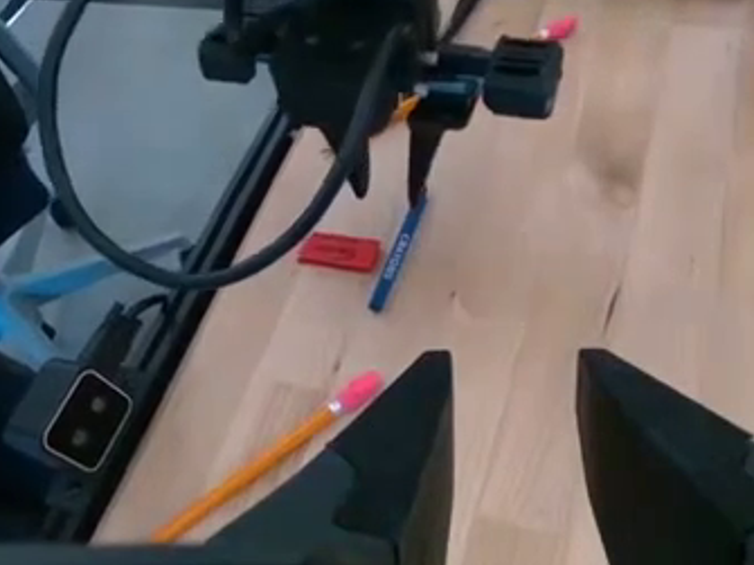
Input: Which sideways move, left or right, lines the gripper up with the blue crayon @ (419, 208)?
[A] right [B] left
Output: [B] left
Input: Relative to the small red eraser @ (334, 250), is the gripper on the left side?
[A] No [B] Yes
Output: [A] No
